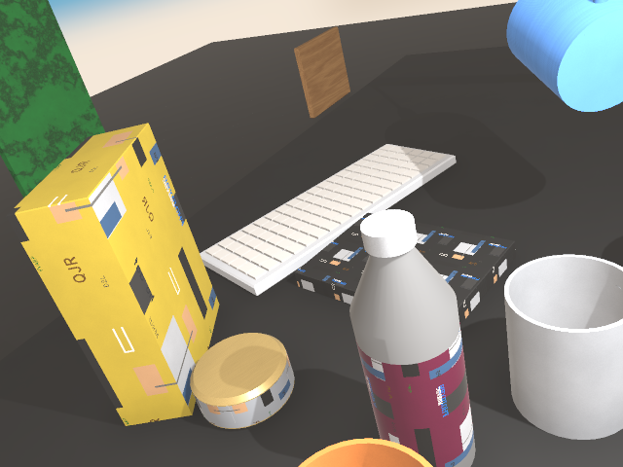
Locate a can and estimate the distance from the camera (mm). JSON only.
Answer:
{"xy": [242, 380], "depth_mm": 448}

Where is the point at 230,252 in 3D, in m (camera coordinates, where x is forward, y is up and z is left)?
(0.675, -0.023, 0.099)

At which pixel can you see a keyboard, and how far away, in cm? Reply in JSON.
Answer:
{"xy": [321, 216], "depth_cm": 70.6}

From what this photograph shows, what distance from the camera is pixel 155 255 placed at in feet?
1.527

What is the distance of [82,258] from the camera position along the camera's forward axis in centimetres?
39.7

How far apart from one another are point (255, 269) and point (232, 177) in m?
2.019

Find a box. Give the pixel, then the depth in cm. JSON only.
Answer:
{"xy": [123, 270], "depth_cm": 40.3}

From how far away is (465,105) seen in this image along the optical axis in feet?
3.194

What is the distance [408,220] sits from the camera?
303 millimetres

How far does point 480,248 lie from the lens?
55.6 centimetres

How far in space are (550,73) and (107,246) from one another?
35.1 cm

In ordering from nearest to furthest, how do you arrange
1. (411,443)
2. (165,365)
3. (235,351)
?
1. (411,443)
2. (165,365)
3. (235,351)

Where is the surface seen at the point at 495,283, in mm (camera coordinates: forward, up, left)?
(536, -49, -179)

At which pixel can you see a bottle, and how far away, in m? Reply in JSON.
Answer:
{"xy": [412, 345], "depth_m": 0.308}

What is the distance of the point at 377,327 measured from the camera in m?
0.312

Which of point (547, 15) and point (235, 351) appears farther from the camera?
point (235, 351)

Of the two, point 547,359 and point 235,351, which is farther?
point 235,351

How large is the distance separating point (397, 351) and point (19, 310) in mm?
1988

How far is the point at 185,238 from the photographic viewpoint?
21.51 inches

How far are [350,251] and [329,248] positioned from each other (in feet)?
0.092

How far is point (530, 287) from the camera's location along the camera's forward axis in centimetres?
40.4
